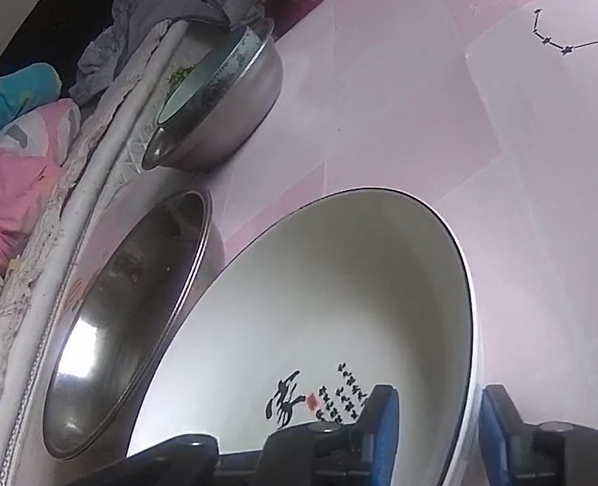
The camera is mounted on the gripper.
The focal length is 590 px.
Which is nearer to us in this shot, the surface at column 212, row 177 or the surface at column 29, row 352? -> Going with the surface at column 212, row 177.
Camera-to-surface at column 397, row 71 range? -> It's 35.5 centimetres away.
In this picture, how far from the camera is the surface at column 388, row 232? -> 19.3 centimetres.
From this vantage point, how far off is the surface at column 284, row 323? -> Roughly 22.6 centimetres from the viewpoint.
